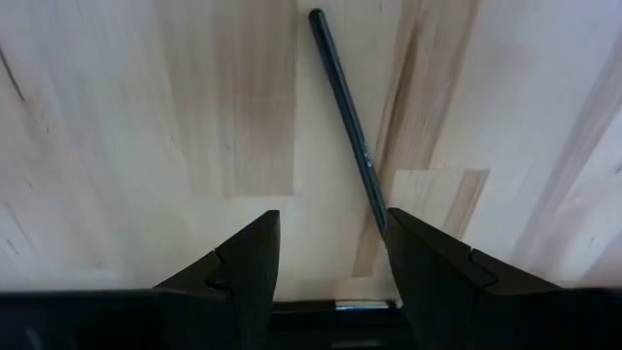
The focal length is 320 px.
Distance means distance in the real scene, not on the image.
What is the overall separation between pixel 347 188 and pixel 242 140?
5.3 cm

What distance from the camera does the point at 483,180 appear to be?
0.153 meters

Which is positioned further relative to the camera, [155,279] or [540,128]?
[155,279]

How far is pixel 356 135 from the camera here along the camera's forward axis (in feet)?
0.416

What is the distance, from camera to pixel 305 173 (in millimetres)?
143

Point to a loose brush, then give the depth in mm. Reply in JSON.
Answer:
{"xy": [345, 108], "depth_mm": 121}

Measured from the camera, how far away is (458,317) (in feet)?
0.215

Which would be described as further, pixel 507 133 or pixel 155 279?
pixel 155 279

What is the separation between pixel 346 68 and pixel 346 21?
0.016 meters

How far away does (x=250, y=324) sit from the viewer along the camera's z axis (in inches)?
2.76

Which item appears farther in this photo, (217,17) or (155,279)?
(155,279)

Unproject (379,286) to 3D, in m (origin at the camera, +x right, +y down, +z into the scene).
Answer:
(0.042, 0.068, 0.190)

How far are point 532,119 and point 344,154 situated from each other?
3.25 inches

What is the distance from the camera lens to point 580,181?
15.8 cm

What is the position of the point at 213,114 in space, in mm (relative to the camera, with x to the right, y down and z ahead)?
(-37, -23, 123)

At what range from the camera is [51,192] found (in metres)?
0.138

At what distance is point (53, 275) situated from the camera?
16.6 centimetres

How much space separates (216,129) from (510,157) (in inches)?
5.23
